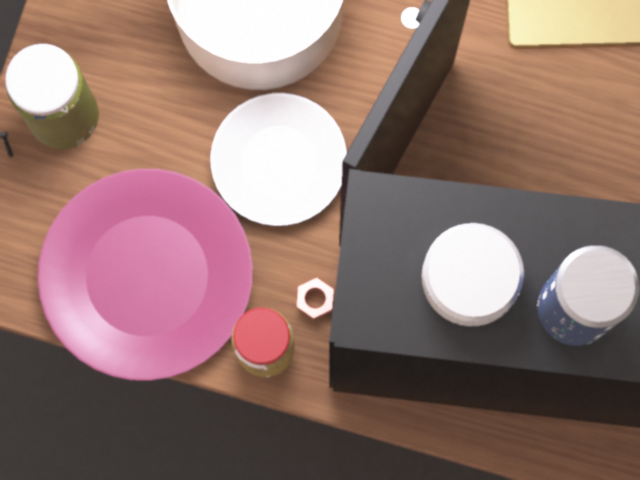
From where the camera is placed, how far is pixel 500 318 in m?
1.383

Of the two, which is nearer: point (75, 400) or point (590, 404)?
point (590, 404)

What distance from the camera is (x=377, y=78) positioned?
1848 mm

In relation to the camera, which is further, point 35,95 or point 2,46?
point 2,46

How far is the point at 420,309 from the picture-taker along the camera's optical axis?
4.544ft

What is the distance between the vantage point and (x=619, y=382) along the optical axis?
1.390 m

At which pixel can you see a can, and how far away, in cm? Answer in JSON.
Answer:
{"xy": [588, 295], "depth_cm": 126.3}

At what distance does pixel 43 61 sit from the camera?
1.694m

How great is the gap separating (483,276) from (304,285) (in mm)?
455

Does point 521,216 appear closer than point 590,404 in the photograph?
Yes

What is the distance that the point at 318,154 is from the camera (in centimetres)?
182.5

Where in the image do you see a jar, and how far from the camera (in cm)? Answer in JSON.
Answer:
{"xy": [52, 96], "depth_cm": 168.7}

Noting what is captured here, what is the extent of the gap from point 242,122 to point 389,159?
0.218 meters

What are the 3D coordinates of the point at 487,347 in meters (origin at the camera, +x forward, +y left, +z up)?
(1.378, -0.145, -0.093)

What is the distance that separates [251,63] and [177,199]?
185mm

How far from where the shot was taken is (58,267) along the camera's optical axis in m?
1.793

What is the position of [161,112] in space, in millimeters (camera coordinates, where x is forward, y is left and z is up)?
(1841, 183, 147)

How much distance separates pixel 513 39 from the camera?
184.3cm

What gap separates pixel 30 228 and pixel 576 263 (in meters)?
0.766
